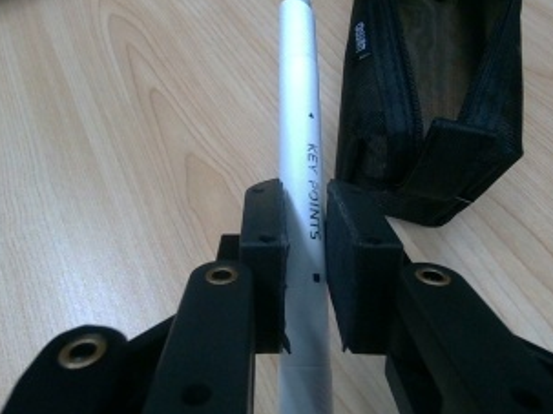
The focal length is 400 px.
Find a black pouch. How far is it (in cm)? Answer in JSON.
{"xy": [429, 143], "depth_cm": 12.6}
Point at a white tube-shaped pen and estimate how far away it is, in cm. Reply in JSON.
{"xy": [305, 371], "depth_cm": 9.0}
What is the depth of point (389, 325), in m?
0.079
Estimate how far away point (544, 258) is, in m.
0.185
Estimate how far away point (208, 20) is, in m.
0.284
